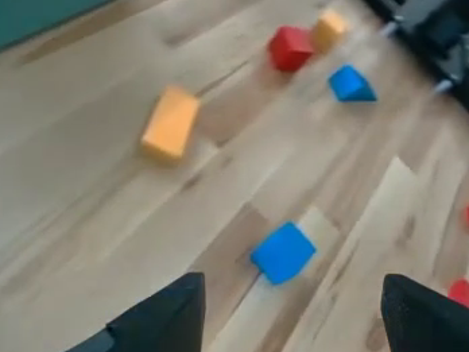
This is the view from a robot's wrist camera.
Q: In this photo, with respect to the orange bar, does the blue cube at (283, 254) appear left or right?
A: Right.
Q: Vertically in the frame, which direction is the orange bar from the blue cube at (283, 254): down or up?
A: Up.
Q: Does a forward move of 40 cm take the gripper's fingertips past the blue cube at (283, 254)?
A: Yes.
